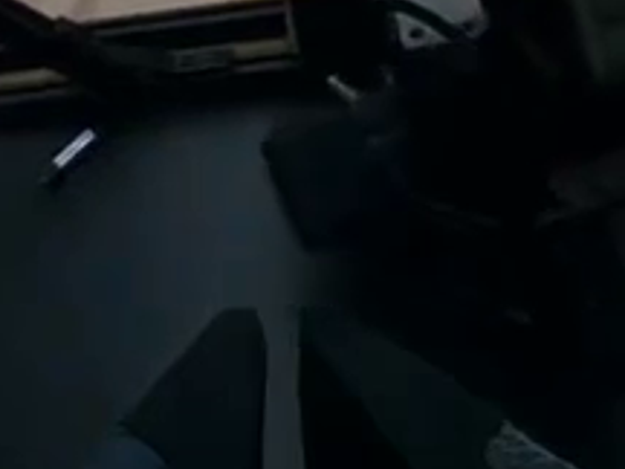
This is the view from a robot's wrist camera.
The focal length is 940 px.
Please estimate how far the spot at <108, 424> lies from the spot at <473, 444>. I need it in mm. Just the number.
374
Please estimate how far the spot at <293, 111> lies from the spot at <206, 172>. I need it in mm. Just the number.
66
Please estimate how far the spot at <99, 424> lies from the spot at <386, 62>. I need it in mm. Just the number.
271
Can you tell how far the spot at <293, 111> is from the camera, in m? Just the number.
0.552
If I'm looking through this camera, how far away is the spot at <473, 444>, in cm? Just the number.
7.4
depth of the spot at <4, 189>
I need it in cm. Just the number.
53.0
